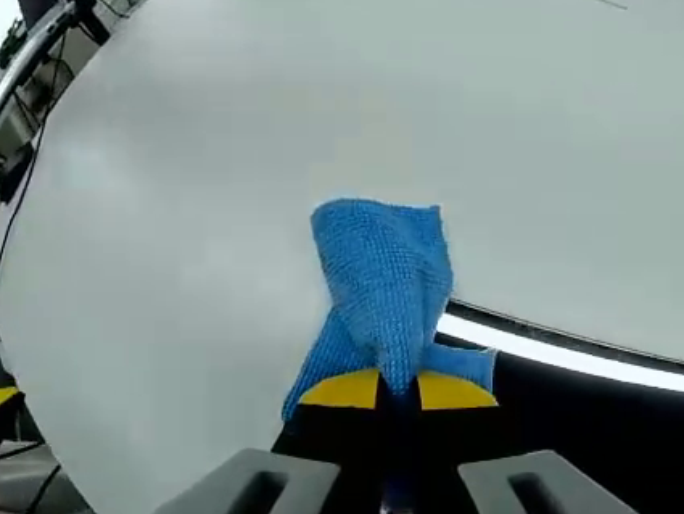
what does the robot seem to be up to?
it looks like it's handling a cloth, maybe to wipe or fold it on the table.

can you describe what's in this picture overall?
a gripper with black and yellow fingertips is pinching a textured blue cloth over a big white surface with a curved edge. there's a dark area with a bright white strip on the right, and some cables and equipment show at the left edge.

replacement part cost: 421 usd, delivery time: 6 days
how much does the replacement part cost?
421 usd

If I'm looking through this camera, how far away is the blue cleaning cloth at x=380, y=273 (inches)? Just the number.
4.4

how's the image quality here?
it's a bit soft and low-res, but bright enough to make out the main things.

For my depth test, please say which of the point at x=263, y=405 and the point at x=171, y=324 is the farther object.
point at x=171, y=324

